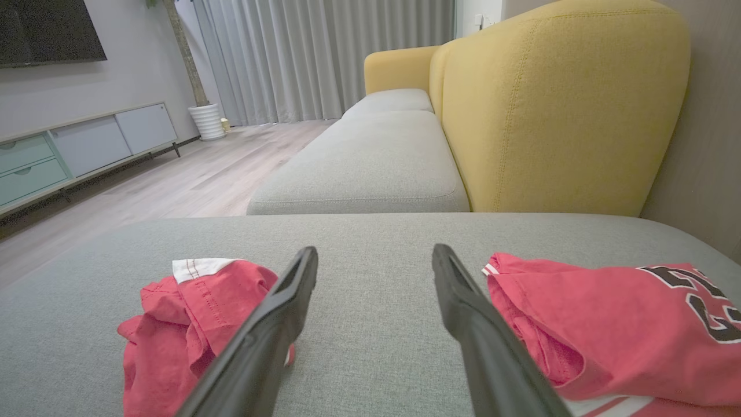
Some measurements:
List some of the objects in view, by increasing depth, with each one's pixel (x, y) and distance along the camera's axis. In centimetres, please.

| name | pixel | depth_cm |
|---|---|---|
| red jersey | [667, 335] | 19.9 |
| red jersey | [197, 300] | 22.7 |
| yellow gray sofa | [567, 106] | 46.2 |
| potted tree | [206, 116] | 320.2 |
| white plant pot | [207, 118] | 320.8 |
| gray curtain | [272, 61] | 353.2 |

